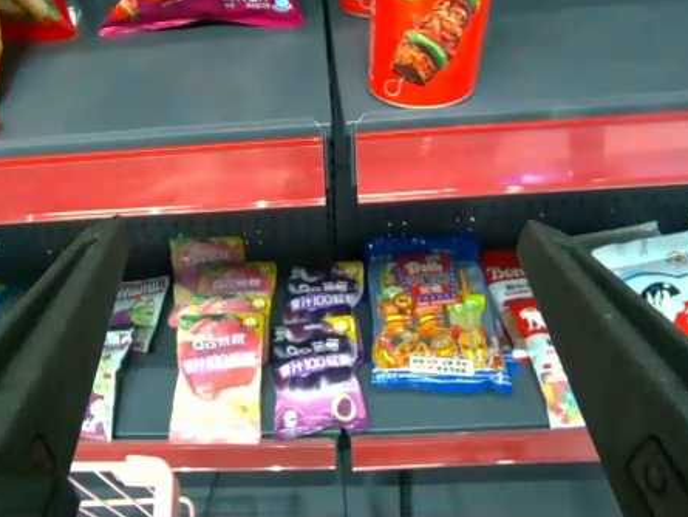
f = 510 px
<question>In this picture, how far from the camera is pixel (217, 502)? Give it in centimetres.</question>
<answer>Close to 90.4 centimetres.</answer>
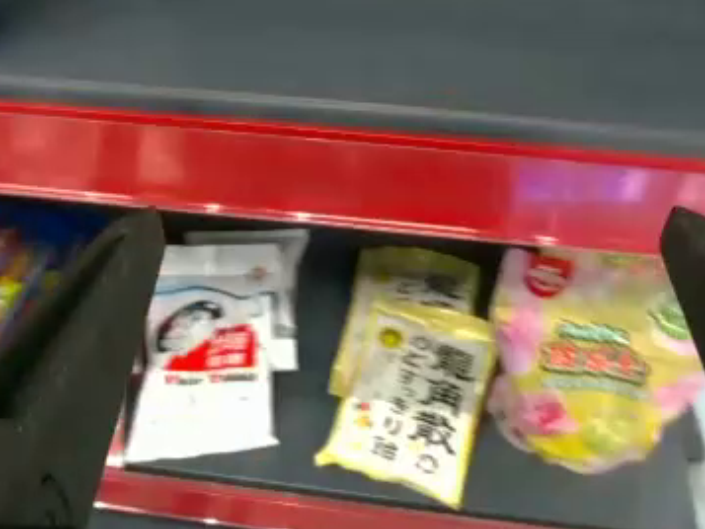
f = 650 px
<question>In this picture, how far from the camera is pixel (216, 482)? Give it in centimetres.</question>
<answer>Close to 60.1 centimetres.</answer>
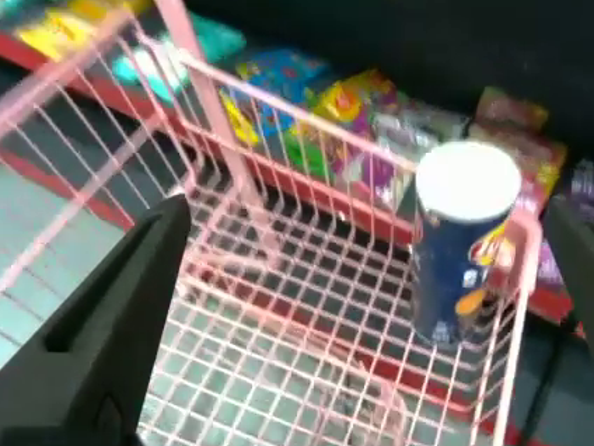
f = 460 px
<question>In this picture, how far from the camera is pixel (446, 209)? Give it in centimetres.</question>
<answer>Close to 29.5 centimetres.</answer>
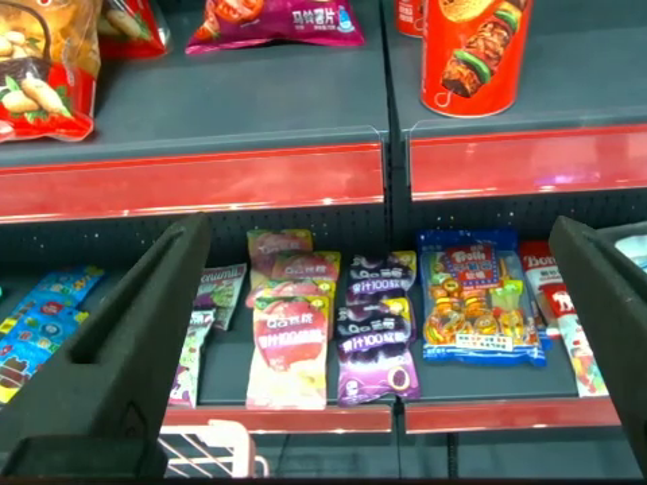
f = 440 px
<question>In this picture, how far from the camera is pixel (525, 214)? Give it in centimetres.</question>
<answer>Close to 71.2 centimetres.</answer>
